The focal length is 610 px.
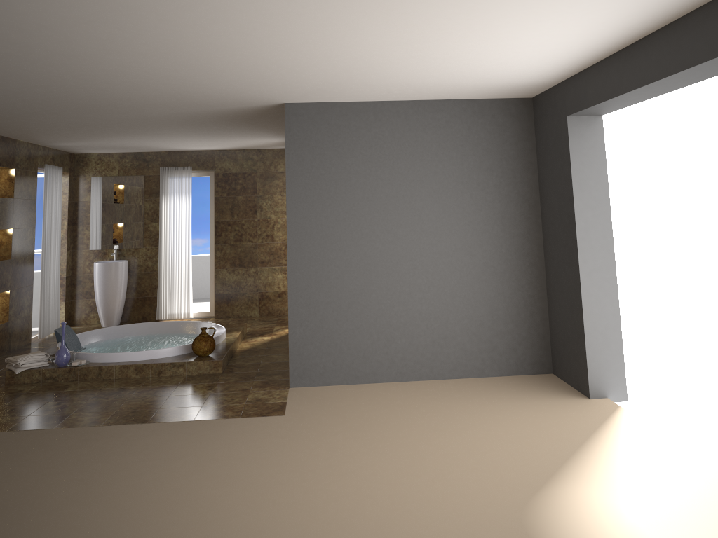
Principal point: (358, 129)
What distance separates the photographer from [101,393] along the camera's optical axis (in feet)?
17.2

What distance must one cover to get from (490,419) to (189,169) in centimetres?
617

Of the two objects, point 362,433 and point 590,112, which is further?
point 590,112

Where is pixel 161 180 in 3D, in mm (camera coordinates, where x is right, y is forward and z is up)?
(-2967, 9108, -762)

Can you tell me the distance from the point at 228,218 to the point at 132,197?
57.2 inches

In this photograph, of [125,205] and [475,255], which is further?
[125,205]

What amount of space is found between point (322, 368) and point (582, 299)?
2253 millimetres

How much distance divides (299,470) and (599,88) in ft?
10.5

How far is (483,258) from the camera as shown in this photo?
5.49 m

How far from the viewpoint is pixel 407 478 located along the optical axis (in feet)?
11.1

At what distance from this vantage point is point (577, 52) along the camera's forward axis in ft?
13.4

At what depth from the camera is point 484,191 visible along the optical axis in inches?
219

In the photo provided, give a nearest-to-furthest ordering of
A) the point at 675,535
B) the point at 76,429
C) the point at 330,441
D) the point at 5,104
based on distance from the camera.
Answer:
the point at 675,535 → the point at 330,441 → the point at 76,429 → the point at 5,104

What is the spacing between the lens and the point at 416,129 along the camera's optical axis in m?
5.61

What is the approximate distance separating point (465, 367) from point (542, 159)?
6.48ft

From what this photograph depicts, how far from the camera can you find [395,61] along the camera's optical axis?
416 cm

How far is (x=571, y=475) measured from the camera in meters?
3.35

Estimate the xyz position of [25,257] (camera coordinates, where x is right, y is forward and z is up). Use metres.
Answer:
(-4.12, 7.49, -1.58)

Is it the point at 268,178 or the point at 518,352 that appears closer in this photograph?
the point at 518,352

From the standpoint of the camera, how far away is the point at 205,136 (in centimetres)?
765

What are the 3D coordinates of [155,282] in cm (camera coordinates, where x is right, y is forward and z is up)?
(-300, 893, -226)

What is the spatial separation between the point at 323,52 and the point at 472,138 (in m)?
2.27

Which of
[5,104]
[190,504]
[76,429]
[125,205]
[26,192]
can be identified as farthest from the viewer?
[125,205]
